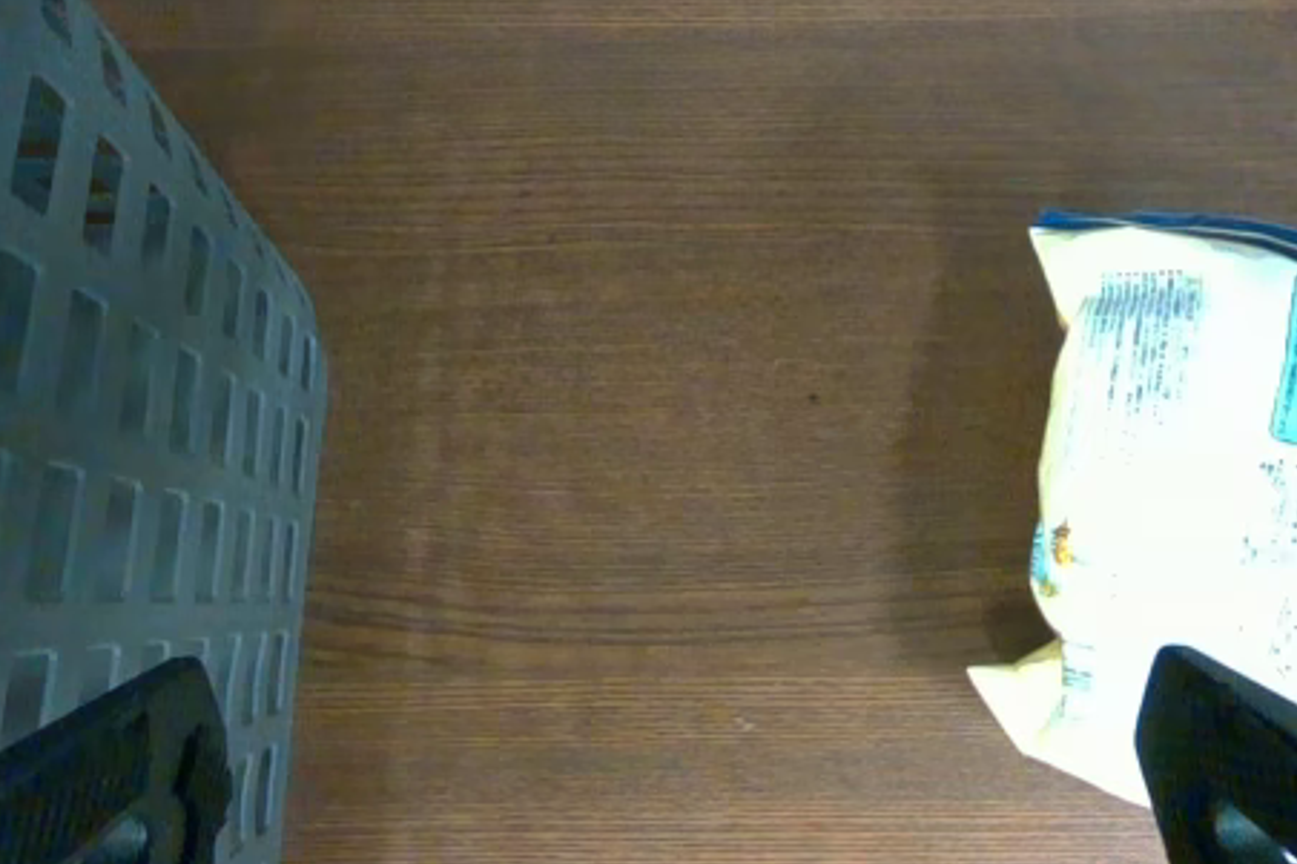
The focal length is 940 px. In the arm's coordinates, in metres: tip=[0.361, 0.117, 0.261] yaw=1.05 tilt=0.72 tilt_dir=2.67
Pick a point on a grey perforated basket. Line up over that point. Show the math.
Grey perforated basket: at (47, 363)
Going straight down, the gripper lands at: (717, 651)
Error right in the picture ≈ -0.130 m
Error up in the picture ≈ 0.057 m
Picture right, in the arm's axes = (cos(yaw), sin(yaw)) = (cos(1.05), sin(1.05)) = (0.498, 0.867)
Picture up, in the arm's axes = (-sin(yaw), cos(yaw)) = (-0.867, 0.498)
Move = error right · picture right + error up · picture up = -0.130 · (0.498, 0.867) + 0.057 · (-0.867, 0.498) = (-0.114, -0.084) m
Goal = tip + move = (0.361, 0.117) + (-0.114, -0.084) = (0.247, 0.033) m
Length of the move = √((-0.114)² + (-0.084)²) = 0.142 m
Lined up already (within 0.02 m)? 0.142 ≥ 0.02, so no
